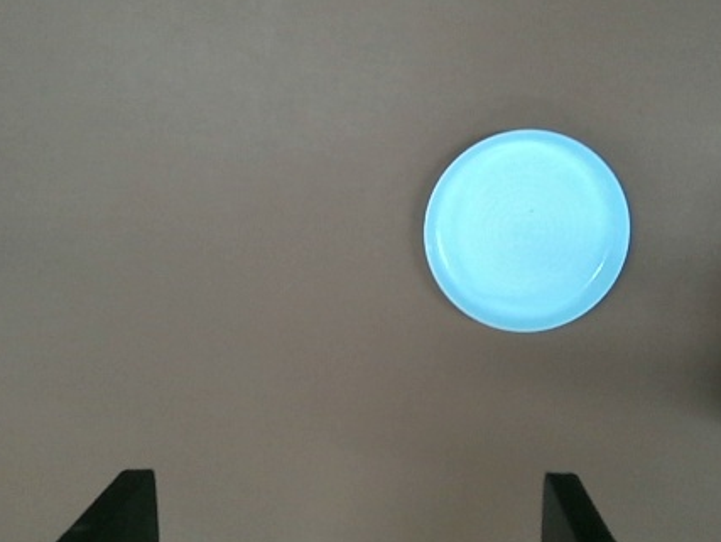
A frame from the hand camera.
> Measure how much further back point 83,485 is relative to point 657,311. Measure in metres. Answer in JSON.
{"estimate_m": 0.112}
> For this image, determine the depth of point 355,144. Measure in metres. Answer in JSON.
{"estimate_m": 0.618}
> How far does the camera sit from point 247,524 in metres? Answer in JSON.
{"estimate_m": 0.702}
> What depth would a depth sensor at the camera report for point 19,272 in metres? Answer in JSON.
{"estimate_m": 0.686}
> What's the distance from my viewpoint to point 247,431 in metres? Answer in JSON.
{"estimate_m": 0.683}
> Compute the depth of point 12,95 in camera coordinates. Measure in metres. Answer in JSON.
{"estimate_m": 0.654}
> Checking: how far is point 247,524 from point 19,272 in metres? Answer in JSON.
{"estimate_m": 0.353}
